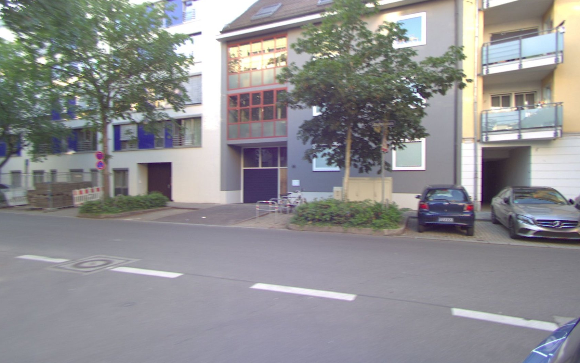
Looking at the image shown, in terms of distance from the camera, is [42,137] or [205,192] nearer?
[205,192]

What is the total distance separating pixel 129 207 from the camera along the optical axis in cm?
1691

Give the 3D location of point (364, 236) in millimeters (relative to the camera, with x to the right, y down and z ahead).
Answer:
(2164, 1554, 10147)

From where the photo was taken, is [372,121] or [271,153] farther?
[271,153]

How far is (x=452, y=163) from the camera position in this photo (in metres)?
16.1

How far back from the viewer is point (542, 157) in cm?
1492

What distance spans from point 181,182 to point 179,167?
3.03 feet

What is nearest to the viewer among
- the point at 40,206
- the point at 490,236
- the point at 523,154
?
the point at 490,236

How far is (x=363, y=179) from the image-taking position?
1440 centimetres

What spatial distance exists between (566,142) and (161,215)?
700 inches

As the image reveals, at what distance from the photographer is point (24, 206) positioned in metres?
20.3

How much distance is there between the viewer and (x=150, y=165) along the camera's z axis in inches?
949

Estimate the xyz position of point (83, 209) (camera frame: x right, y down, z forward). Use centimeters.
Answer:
(-1010, 131, 1604)

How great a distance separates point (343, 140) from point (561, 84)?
9.39 meters

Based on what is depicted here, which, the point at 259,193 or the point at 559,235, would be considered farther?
the point at 259,193

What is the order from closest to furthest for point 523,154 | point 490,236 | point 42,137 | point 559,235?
point 559,235
point 490,236
point 523,154
point 42,137

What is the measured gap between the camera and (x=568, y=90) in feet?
48.0

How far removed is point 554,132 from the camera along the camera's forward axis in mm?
14117

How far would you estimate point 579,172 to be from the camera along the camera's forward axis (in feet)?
47.6

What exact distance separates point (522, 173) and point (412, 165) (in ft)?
17.3

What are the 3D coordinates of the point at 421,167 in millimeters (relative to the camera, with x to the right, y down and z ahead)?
(6254, -636, 16622)

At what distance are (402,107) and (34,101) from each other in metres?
21.9

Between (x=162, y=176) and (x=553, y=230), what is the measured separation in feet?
70.9
